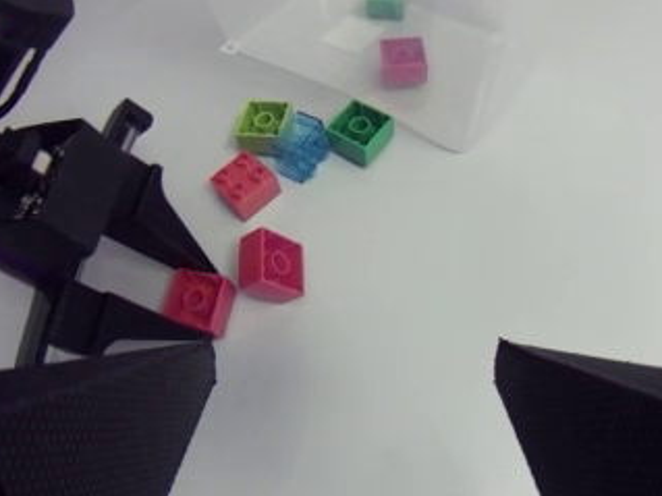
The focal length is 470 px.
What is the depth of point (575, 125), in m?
0.31
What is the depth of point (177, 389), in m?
0.08
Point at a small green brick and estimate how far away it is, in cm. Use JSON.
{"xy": [364, 127], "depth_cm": 30.2}
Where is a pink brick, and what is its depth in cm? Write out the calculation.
Location: (270, 268)
Edges: (271, 233), (271, 301)
Span in the image = 301 − 233 = 68 px
Actual span ≈ 3.7 cm
Depth = focal length × actual span ÷ span in the image = 470 × 3.7 ÷ 68 = 25.6 cm
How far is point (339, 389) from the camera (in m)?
0.24
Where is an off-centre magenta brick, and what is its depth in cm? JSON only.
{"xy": [198, 304], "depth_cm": 24.7}
